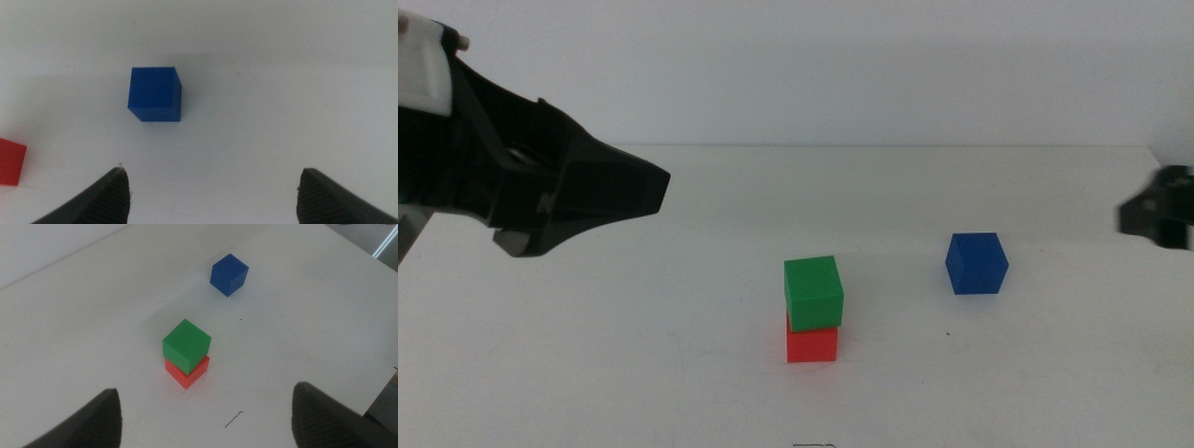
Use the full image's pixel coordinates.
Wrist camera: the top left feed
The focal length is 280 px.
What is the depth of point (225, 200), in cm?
30.7
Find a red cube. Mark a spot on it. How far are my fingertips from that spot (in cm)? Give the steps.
Where the fingertips would meet: at (212, 189), depth ≈ 11.9 cm
Red cube: at (11, 161), depth ≈ 32.8 cm
Forward = object depth − fingertip depth = 32.8 − 11.9 = 20.9 cm
Right of the fingertips ≈ -22.1 cm
Down from the fingertips ≈ 2.5 cm
Straight-line distance = √(forward² + right² + down²) = √(20.9² + (-22.1)² + 2.5²) = 30.5 cm
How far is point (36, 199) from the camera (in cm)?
32.9
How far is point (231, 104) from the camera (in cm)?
34.4
